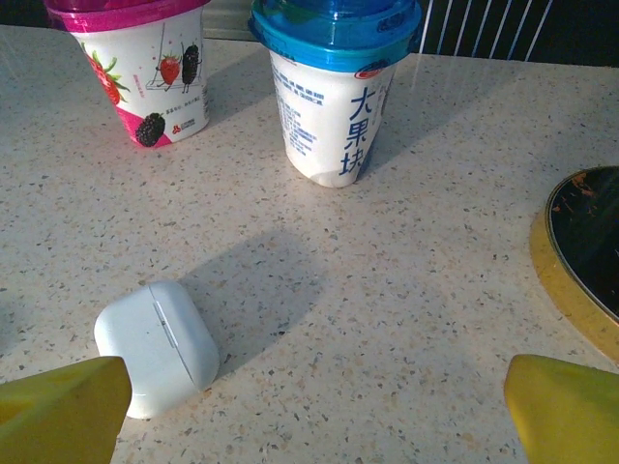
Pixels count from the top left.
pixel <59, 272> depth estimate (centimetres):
21
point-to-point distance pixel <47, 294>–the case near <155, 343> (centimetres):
9
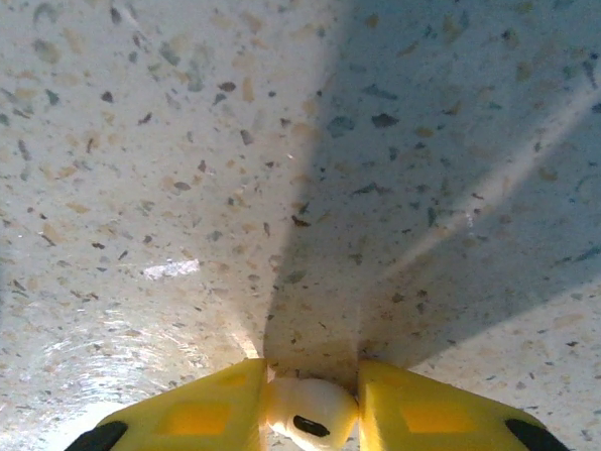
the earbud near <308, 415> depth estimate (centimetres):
8
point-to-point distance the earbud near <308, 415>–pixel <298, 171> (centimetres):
5
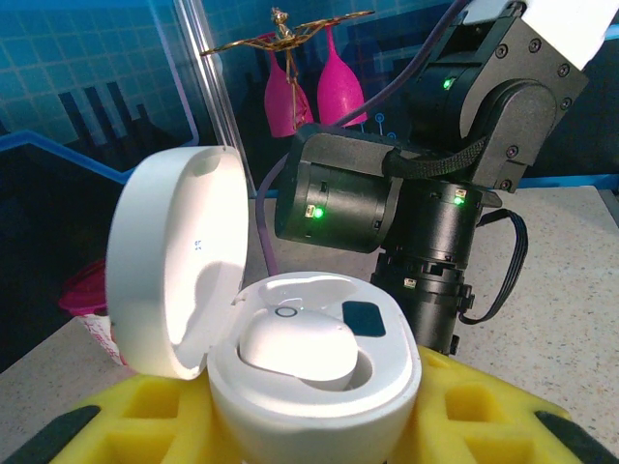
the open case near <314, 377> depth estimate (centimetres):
7
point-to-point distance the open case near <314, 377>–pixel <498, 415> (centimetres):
3
